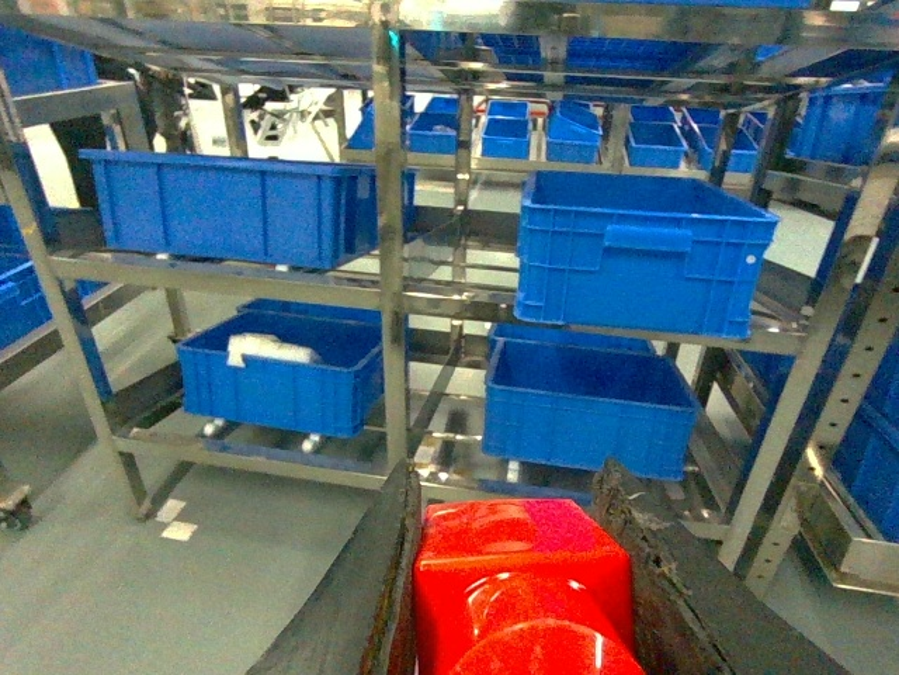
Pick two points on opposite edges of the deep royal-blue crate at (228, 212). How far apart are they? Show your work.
Actual size ≈ 17.2 cm
Edges: (225, 258), (232, 158)
Apparent size = √((232 - 225)² + (258 - 158)²) = 100 px
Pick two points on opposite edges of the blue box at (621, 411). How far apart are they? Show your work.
Actual size ≈ 40.7 cm
Edges: (486, 395), (695, 421)
Apparent size = √((695 - 486)² + (421 - 395)²) = 211 px
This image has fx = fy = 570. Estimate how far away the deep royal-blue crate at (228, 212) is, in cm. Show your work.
Depth = focal length · actual size / apparent size = 570 · 17.2 / 100 = 98.0 cm
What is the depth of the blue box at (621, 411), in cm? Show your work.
Depth = focal length · actual size / apparent size = 570 · 40.7 / 211 = 109.9 cm
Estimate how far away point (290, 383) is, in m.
1.192
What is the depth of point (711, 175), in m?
1.380
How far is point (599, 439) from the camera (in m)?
1.135
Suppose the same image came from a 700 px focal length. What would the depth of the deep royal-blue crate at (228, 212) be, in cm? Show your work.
Depth = focal length · actual size / apparent size = 700 · 17.2 / 100 = 120.4 cm
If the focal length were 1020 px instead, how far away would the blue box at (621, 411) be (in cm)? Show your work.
Depth = focal length · actual size / apparent size = 1020 · 40.7 / 211 = 196.7 cm
